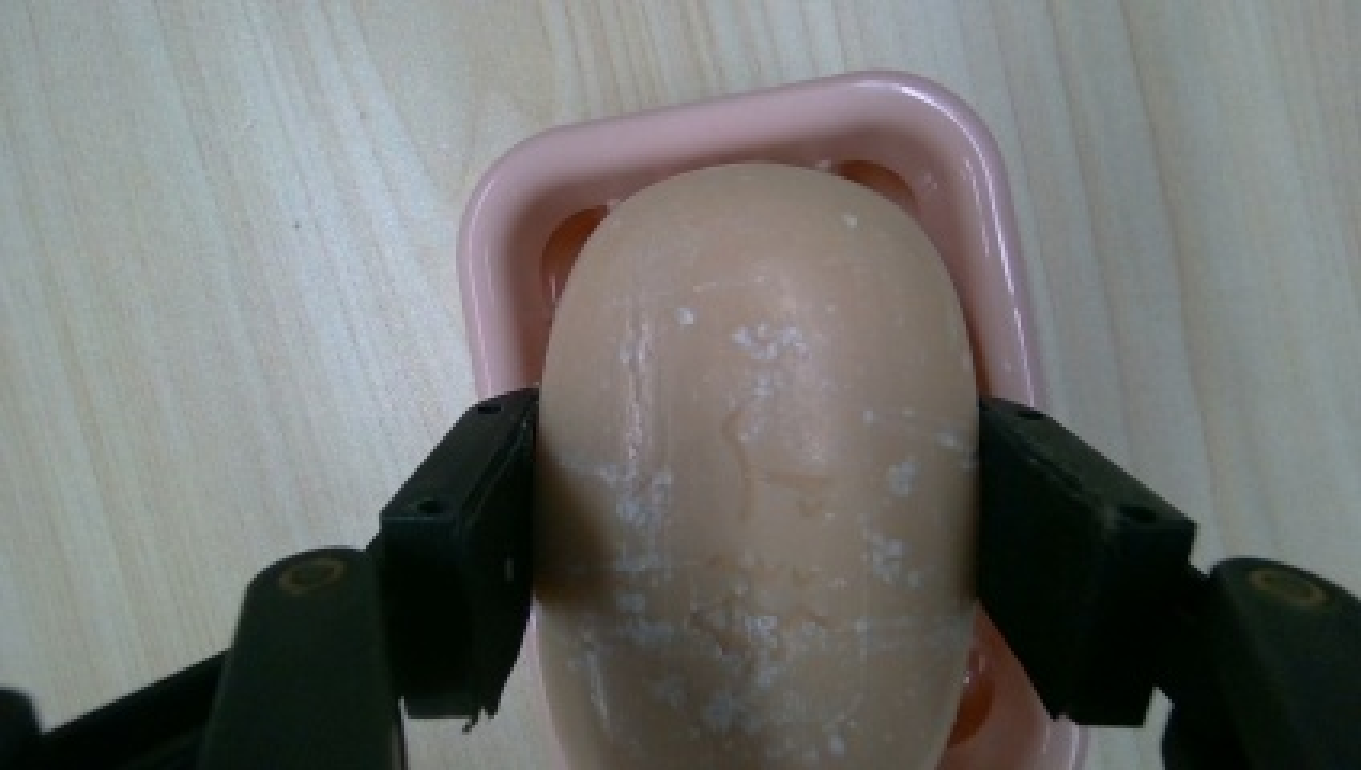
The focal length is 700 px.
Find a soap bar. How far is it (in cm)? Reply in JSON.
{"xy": [759, 489], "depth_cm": 7.3}
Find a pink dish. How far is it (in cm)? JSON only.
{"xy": [877, 126], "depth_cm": 10.6}
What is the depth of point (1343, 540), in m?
0.138
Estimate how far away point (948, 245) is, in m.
0.108
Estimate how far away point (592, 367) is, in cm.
7.8
